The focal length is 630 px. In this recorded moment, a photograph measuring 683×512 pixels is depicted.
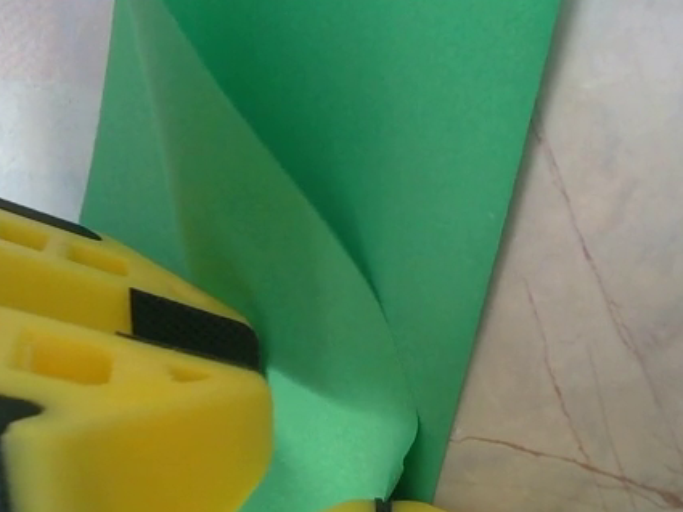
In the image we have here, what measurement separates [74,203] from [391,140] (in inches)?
3.65

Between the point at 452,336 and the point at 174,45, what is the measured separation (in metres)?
0.067

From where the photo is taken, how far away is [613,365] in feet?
0.225

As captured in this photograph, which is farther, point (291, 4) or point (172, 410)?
point (291, 4)

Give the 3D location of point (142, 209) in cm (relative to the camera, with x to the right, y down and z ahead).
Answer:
(-3.9, -0.9, 12.8)

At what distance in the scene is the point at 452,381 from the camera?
0.271ft

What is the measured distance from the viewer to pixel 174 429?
70 millimetres

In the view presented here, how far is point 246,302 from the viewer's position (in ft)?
0.350

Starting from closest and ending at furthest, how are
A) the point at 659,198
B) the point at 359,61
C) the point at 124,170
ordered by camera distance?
the point at 659,198
the point at 359,61
the point at 124,170

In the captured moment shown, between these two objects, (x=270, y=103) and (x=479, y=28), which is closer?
(x=479, y=28)

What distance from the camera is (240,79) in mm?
104

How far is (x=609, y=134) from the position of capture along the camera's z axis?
0.067 metres

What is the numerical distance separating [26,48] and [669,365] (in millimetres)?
156

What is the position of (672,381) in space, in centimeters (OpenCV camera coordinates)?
(3.5, 1.3, 6.5)

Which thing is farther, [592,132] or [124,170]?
[124,170]

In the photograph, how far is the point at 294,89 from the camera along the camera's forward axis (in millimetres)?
96

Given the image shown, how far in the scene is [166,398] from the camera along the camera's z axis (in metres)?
0.070

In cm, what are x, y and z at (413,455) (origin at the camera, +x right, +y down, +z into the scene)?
(1.0, 2.8, 8.8)

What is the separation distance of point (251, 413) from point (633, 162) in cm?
5.6

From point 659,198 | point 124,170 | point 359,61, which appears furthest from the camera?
point 124,170

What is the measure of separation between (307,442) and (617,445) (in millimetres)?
50

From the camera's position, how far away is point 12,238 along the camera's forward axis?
104mm

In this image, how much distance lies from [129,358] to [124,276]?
0.096 ft
